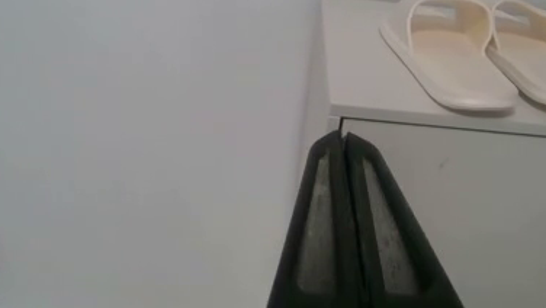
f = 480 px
Estimate the camera's range to pixel 401,137. (in millimetres) Just the number. -> 375
Estimate the camera's range to pixel 391,44. (in millimetres) Just the number. -> 462
Estimate the camera's range to pixel 113,31. (in millimetres) Just the number. -> 655
